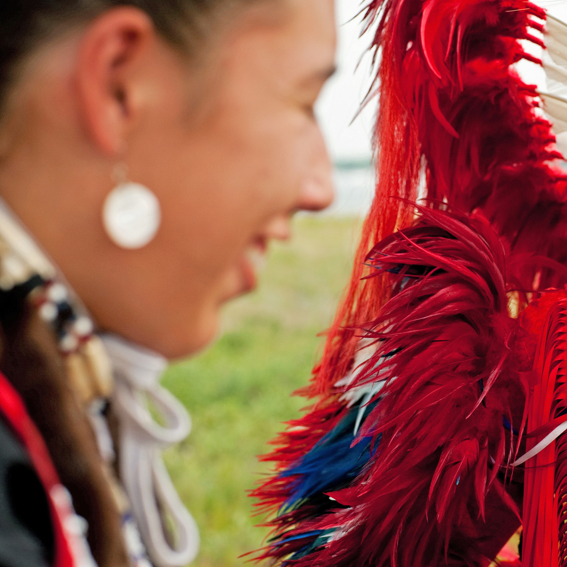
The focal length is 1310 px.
(1) what's the gap in depth from point (206, 268) to point (411, 337)
Give it in metres. Leave out the unit.
Solution: 0.46
(2) closest to cam between the white shell disc earring at (130, 213) and point (427, 264)?
Solution: white shell disc earring at (130, 213)
(3) distance from camera to point (445, 146) (metres)? Leave out the unit.
Solution: 1.35
(4) how far the white shell disc earring at (130, 213) from point (445, 146)
Give it in metres. Leave out the unit.
Solution: 0.63
(5) how far away is point (427, 264) from point (411, 337)
Give it in metres. Leave out the unit.
Solution: 0.07
